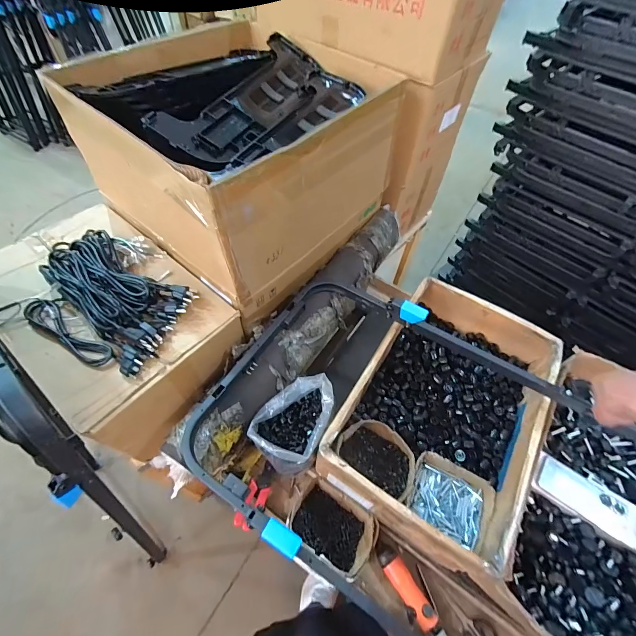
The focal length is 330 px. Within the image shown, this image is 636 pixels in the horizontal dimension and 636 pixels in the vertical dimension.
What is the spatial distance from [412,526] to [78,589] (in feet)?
3.90

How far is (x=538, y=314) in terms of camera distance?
145.2cm

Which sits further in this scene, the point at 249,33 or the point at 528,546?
the point at 249,33

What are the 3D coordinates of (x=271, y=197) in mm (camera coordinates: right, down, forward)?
(-80, -207, 572)

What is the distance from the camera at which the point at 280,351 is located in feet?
2.32

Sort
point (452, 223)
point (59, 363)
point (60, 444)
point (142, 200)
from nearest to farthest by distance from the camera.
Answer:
point (60, 444)
point (59, 363)
point (142, 200)
point (452, 223)

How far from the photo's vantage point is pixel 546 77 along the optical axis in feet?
3.60

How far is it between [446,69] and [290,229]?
525mm

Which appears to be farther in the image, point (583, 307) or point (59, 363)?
point (583, 307)

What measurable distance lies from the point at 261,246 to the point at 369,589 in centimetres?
70.9

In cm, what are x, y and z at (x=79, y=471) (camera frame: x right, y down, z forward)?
(-39.9, 25.6, 55.5)

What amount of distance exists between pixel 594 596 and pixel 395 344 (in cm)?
58.5

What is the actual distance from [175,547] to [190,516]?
0.10m

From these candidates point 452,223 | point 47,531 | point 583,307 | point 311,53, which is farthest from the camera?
point 452,223

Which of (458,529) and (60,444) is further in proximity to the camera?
(458,529)

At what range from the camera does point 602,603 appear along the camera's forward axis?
0.59 m

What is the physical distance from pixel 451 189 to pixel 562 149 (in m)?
1.23

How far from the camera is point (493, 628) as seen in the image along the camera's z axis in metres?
0.64

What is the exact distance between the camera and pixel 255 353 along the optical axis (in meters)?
0.66

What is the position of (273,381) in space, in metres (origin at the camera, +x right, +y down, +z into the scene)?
(-0.093, 0.132, 0.690)

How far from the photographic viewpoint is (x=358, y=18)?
0.74 metres

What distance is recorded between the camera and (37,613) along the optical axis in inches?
39.85

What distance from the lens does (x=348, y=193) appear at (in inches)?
30.87
